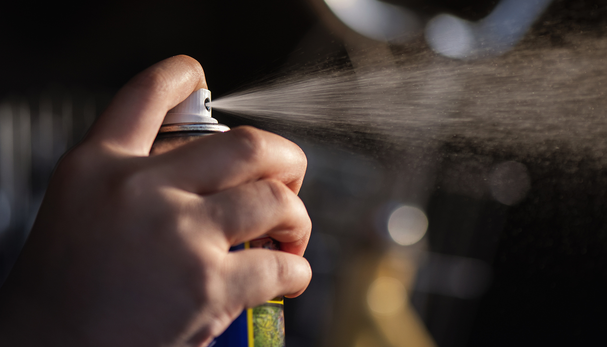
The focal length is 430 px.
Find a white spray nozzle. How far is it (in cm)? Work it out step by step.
Pixel: (192, 110)
Edges: (162, 123), (210, 102)
Apparent size = √((210 - 162)² + (123 - 102)²) = 52 px
Real size ≈ 2.1 cm
Distance from the camera = focal length × real size / apparent size = 430 × 2.1 / 52 = 17.4 cm
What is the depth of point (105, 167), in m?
0.145
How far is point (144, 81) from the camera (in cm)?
15.8
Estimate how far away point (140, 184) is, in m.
0.140
